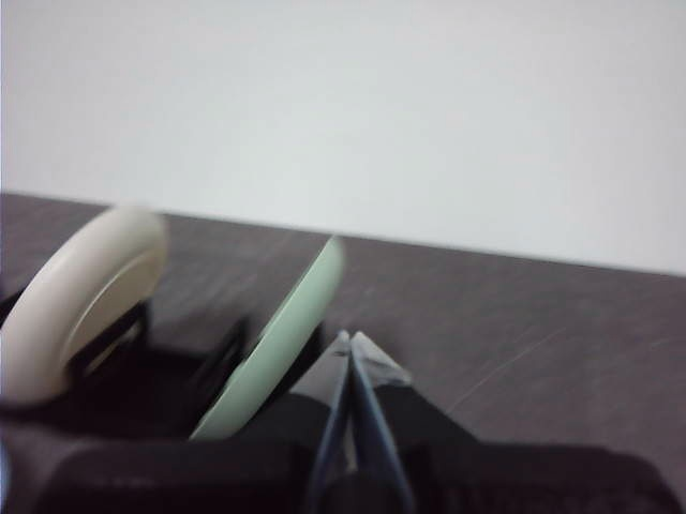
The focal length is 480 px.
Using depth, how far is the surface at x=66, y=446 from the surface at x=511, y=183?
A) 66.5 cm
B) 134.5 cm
A
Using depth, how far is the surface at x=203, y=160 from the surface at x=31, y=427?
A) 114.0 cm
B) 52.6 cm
B
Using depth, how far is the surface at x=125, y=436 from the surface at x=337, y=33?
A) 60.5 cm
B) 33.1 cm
A
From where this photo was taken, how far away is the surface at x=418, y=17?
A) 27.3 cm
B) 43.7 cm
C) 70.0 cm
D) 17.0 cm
C
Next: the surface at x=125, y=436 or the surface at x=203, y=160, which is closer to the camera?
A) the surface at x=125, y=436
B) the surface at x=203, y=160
A
